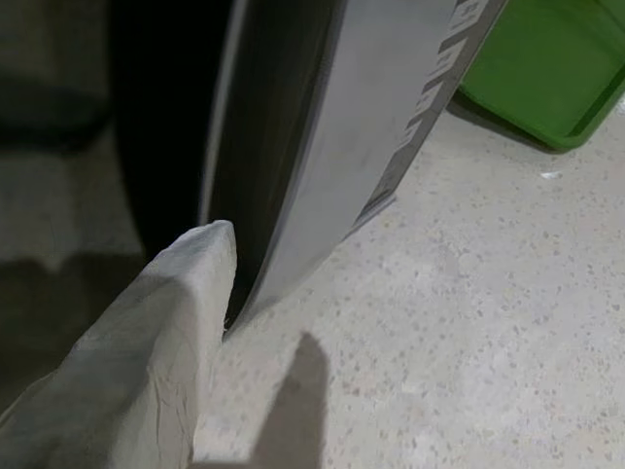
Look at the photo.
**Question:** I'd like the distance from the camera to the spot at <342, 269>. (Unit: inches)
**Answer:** around 12.4 in

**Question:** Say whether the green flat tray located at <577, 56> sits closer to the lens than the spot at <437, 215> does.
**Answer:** no

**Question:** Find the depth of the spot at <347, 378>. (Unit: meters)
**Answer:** around 0.285 m

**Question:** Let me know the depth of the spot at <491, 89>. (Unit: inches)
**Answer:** around 15.8 in

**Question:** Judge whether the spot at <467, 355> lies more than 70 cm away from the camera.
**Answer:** no

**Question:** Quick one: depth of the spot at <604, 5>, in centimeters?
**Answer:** around 47.9 cm

